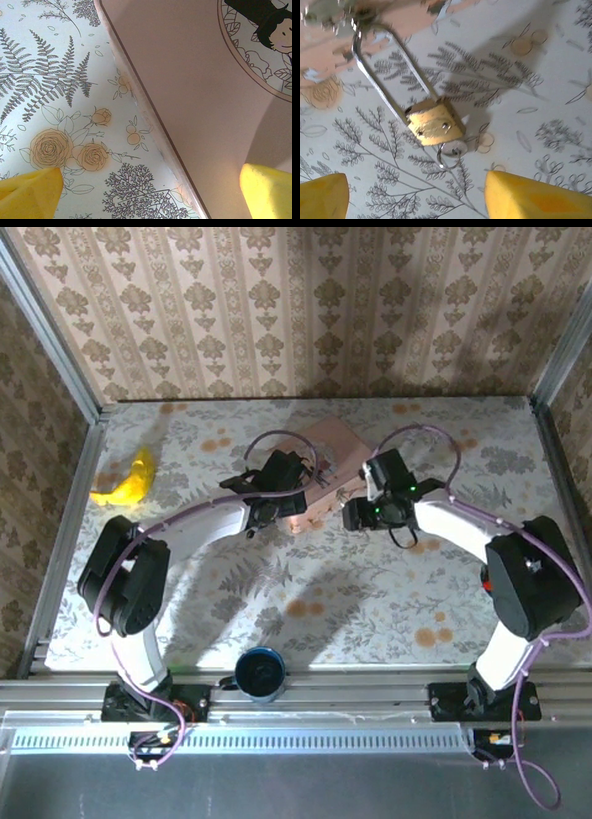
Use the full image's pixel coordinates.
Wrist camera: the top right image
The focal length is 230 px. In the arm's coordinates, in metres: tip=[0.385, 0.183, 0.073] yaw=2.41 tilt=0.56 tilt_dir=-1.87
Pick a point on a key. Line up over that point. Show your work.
Key: at (452, 151)
Going straight down, the gripper lands at: (439, 154)
Offset right in the picture ≈ 0.008 m
Offset up in the picture ≈ 0.003 m
Picture right, in the arm's axes = (cos(yaw), sin(yaw)) = (cos(2.41), sin(2.41)) = (-0.744, 0.668)
Picture up, in the arm's axes = (-sin(yaw), cos(yaw)) = (-0.668, -0.744)
Move = offset right × picture right + offset up × picture up = 0.008 × (-0.744, 0.668) + 0.003 × (-0.668, -0.744) = (-0.008, 0.003) m
Target = tip + move = (0.385, 0.183) + (-0.008, 0.003) = (0.377, 0.186) m
Length of the move = √((-0.008)² + 0.003²) = 0.009 m
Lined up already (within 0.02 m)? 0.009 < 0.02, so yes
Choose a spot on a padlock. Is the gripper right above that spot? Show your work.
Padlock: at (434, 122)
Going straight down, the gripper lands at: (439, 154)
Offset right in the picture ≈ 0.001 m
Offset up in the picture ≈ 0.023 m
Picture right, in the arm's axes = (cos(yaw), sin(yaw)) = (cos(2.41), sin(2.41)) = (-0.744, 0.668)
Picture up, in the arm's axes = (-sin(yaw), cos(yaw)) = (-0.668, -0.744)
Move = offset right × picture right + offset up × picture up = 0.001 × (-0.744, 0.668) + 0.023 × (-0.668, -0.744) = (-0.016, -0.016) m
Target = tip + move = (0.385, 0.183) + (-0.016, -0.016) = (0.369, 0.167) m
Length of the move = √((-0.016)² + (-0.016)²) = 0.023 m
Lined up (within 0.02 m)? 0.023 ≥ 0.02, so no
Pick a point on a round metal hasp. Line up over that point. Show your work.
Round metal hasp: at (333, 10)
Going straight down, the gripper lands at: (439, 154)
Offset right in the picture ≈ -0.028 m
Offset up in the picture ≈ 0.069 m
Picture right, in the arm's axes = (cos(yaw), sin(yaw)) = (cos(2.41), sin(2.41)) = (-0.744, 0.668)
Picture up, in the arm's axes = (-sin(yaw), cos(yaw)) = (-0.668, -0.744)
Move = offset right × picture right + offset up × picture up = -0.028 × (-0.744, 0.668) + 0.069 × (-0.668, -0.744) = (-0.025, -0.070) m
Target = tip + move = (0.385, 0.183) + (-0.025, -0.070) = (0.360, 0.113) m
Length of the move = √((-0.025)² + (-0.070)²) = 0.074 m
Lined up already (within 0.02 m)? 0.074 ≥ 0.02, so no
